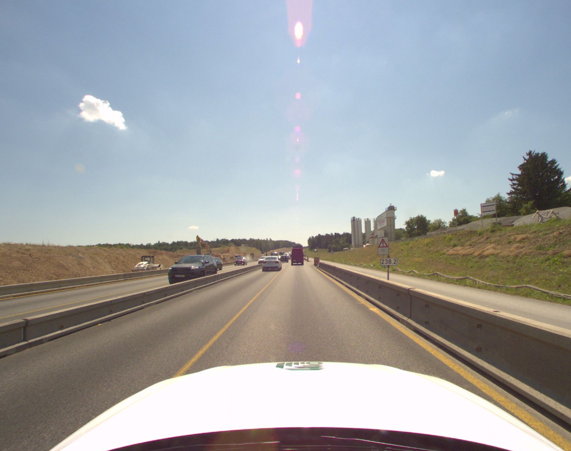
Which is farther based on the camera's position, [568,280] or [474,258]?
[474,258]

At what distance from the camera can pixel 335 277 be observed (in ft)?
56.6

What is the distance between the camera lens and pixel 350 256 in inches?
2626

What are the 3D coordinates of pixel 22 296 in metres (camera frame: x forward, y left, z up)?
(12.18, 10.99, -2.99)

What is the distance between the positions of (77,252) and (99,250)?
724 cm

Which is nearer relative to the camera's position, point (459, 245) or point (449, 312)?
point (449, 312)

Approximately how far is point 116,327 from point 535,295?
13087 mm

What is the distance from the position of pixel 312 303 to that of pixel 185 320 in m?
3.83

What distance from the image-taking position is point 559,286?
11.6 m

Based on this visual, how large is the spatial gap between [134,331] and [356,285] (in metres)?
7.78

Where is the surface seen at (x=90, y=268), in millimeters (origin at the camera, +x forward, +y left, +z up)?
(51760, 34640, -7663)

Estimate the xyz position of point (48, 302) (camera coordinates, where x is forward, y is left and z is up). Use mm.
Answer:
(10308, 8440, -2732)

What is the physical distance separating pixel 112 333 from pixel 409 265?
1112 inches

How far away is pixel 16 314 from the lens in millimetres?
8218

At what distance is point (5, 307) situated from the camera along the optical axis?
31.9 feet

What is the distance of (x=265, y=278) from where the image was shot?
18752 mm

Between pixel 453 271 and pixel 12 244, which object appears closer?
pixel 453 271

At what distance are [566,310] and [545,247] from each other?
12302 millimetres

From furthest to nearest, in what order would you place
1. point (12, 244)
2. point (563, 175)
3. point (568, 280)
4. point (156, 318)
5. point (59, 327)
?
point (563, 175) > point (12, 244) > point (568, 280) > point (156, 318) > point (59, 327)

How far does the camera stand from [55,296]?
480 inches

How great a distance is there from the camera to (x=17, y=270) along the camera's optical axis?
3915cm

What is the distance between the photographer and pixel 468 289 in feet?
38.3

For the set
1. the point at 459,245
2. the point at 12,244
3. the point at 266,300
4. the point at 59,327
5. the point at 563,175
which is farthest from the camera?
the point at 563,175
